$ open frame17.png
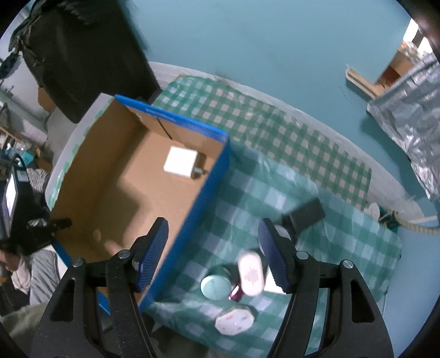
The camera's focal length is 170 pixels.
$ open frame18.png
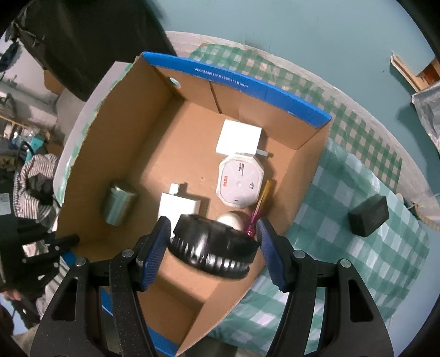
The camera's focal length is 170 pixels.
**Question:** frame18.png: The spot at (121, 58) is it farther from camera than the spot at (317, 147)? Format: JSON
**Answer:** {"result": true}

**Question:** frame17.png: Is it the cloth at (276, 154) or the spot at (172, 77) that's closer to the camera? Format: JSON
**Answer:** {"result": "cloth at (276, 154)"}

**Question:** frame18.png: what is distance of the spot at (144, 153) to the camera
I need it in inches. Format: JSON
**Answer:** {"result_in": 10.1}

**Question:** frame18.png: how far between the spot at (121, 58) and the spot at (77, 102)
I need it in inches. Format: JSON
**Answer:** {"result_in": 25.4}

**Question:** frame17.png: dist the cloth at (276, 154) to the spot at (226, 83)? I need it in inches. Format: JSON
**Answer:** {"result_in": 16.5}

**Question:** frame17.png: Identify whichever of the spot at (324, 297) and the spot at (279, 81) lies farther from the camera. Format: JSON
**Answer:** {"result": "spot at (279, 81)"}

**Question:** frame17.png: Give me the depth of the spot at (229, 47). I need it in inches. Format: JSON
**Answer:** {"result_in": 20.5}

